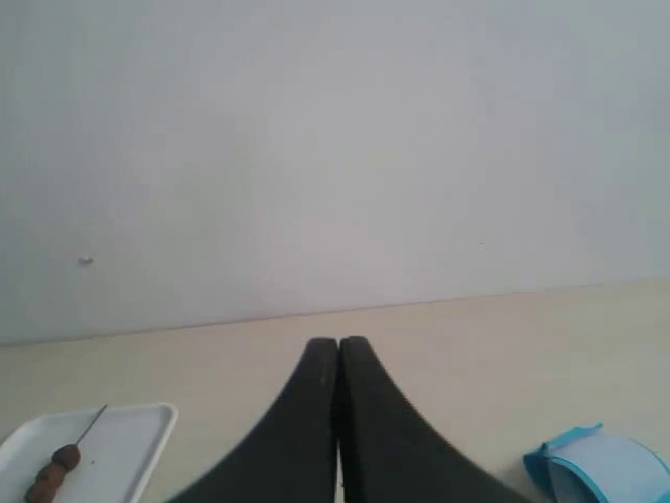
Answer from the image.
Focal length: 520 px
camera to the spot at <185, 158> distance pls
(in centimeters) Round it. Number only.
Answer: 65
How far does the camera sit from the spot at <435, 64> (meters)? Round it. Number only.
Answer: 0.58
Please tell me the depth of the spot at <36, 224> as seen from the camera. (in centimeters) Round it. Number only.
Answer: 70
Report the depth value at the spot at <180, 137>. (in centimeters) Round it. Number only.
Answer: 63
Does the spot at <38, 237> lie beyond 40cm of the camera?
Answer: yes
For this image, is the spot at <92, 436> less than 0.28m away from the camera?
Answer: no
